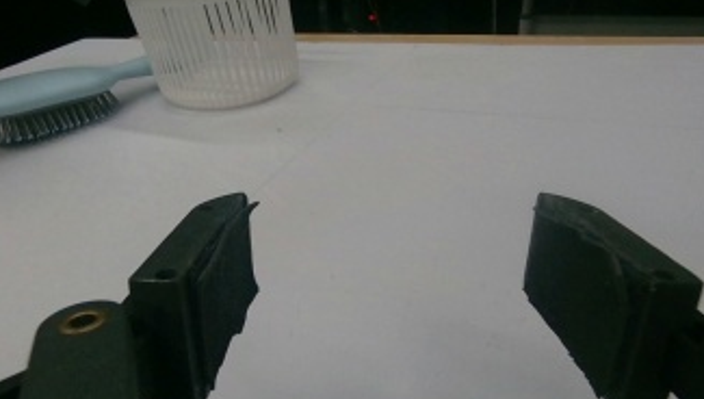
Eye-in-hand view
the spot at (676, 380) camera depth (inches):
3
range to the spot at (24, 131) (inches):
14
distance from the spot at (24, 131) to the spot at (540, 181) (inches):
15
